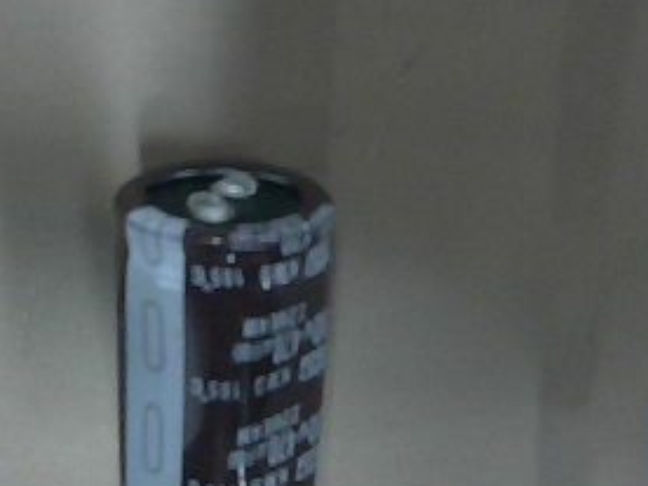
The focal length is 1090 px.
The segment joining the surface at (595, 355) and the surface at (226, 125) has a length of 2.7 in.
Along the camera's viewing axis, the surface at (419, 160) is 6.4 in out.
Relative to the camera, the surface at (186, 278) sits at a depth of 5.7 in.
In camera coordinates, the surface at (226, 125) has a depth of 6.4 in.
Looking at the surface at (238, 231) and the surface at (595, 355), the one further back is the surface at (595, 355).
The segment joining the surface at (165, 118) and the surface at (186, 278) has a length of 1.2 in.
The real-world distance between the surface at (238, 231) and the surface at (419, 160) is approximately 1.3 in.
